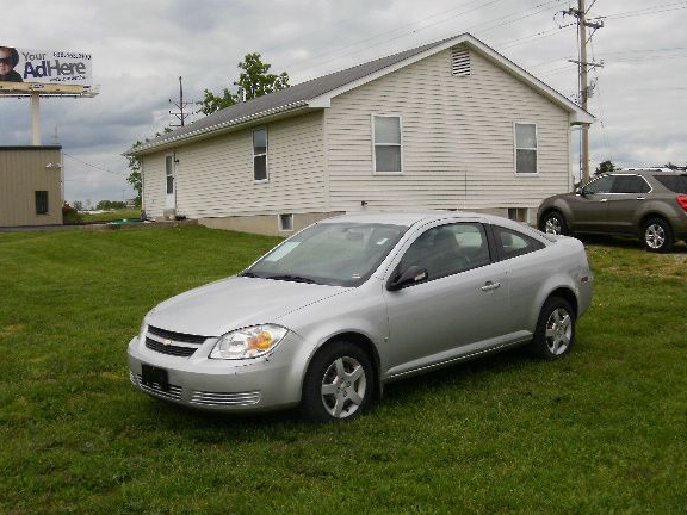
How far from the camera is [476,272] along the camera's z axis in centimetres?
648

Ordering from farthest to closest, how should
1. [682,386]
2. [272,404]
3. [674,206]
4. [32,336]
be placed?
[674,206] → [32,336] → [682,386] → [272,404]

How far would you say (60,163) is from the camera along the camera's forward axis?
3086cm

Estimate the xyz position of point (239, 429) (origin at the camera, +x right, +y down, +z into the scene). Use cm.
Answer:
(-72, 119, 529)

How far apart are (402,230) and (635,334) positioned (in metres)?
3.56

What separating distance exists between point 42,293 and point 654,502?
979 cm

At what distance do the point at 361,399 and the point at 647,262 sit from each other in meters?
10.0

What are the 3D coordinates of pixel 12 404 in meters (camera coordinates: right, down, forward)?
(-2.54, 1.13, 5.91)

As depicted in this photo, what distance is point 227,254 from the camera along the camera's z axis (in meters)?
16.8

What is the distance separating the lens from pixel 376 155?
745 inches

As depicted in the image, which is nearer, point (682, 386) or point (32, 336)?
point (682, 386)

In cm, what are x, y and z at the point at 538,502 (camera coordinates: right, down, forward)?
(102, 128, 398)

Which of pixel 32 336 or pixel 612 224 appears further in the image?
pixel 612 224

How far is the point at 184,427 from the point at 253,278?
1.47 m

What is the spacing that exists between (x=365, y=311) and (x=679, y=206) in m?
11.3

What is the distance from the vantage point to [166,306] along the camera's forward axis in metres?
5.90

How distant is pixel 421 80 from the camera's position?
770 inches

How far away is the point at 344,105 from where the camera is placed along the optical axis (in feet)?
60.6

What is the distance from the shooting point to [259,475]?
4.42 meters

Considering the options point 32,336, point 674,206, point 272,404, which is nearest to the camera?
point 272,404

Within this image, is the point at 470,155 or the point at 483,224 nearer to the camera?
the point at 483,224

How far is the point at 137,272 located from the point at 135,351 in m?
8.86

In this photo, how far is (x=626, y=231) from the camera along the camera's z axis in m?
15.9
